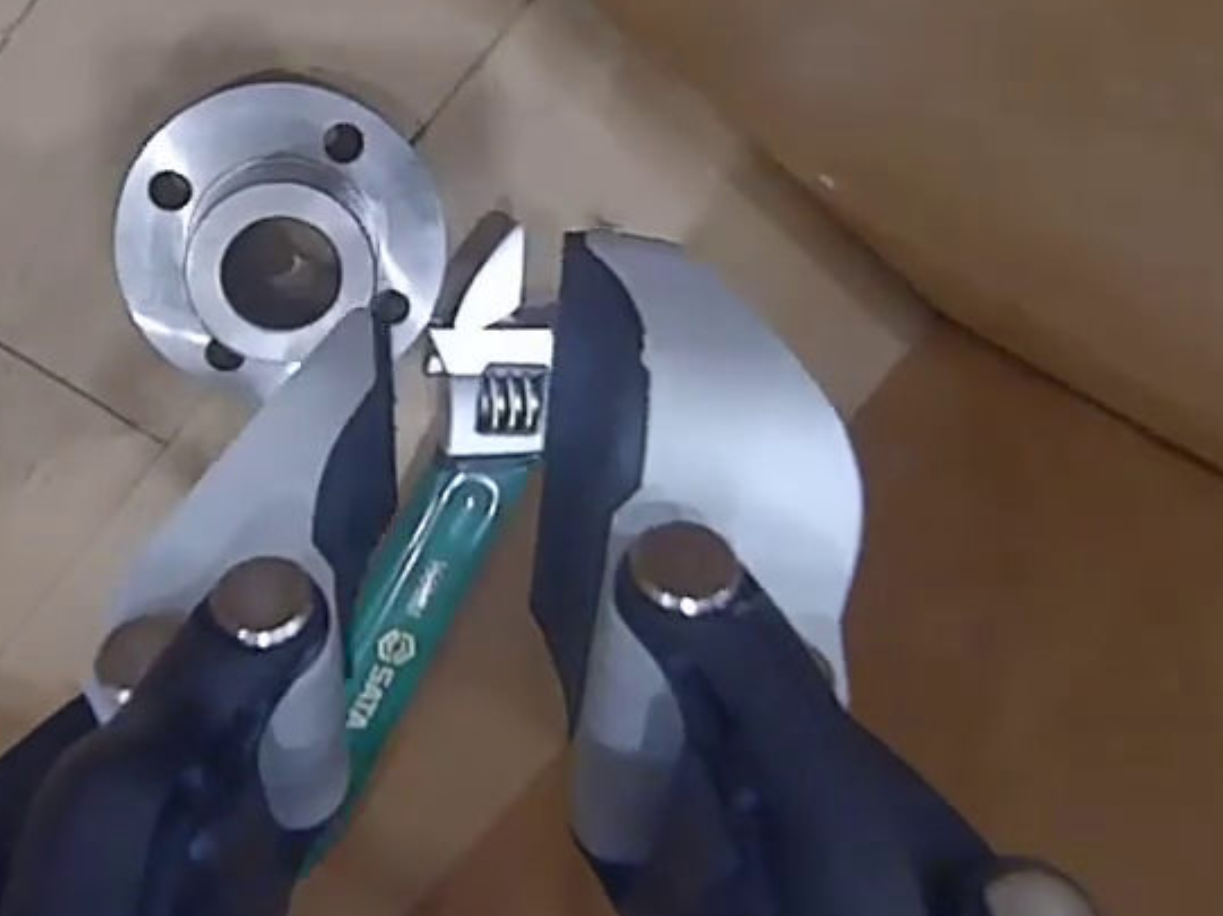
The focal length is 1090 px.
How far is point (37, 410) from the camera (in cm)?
19.6
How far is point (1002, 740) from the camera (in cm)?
16.2
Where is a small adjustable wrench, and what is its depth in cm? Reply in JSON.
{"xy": [437, 543], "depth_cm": 20.5}
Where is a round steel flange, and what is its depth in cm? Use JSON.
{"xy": [281, 252], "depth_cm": 18.2}
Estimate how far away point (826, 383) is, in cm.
22.5
